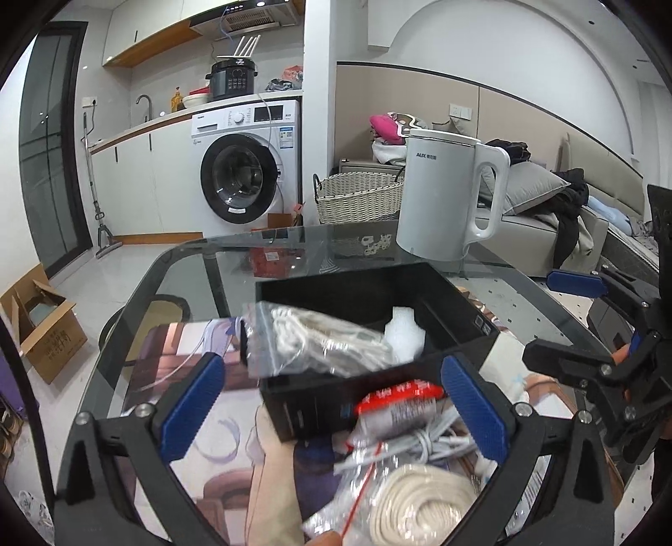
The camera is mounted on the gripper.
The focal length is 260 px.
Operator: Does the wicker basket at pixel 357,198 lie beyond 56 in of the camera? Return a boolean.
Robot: false
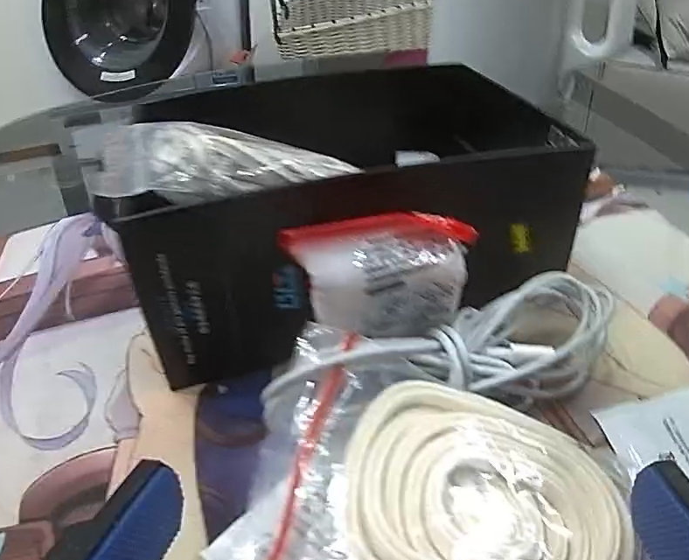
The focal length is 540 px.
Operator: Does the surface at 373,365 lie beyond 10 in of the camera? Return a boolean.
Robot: false
